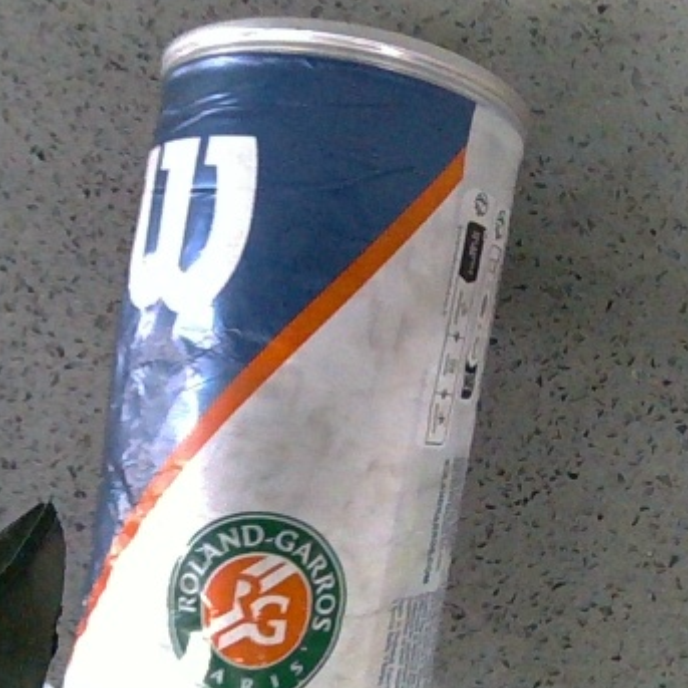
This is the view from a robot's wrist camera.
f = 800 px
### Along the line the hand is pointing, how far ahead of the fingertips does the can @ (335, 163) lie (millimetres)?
roughly 47 mm

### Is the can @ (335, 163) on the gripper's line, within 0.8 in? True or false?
false

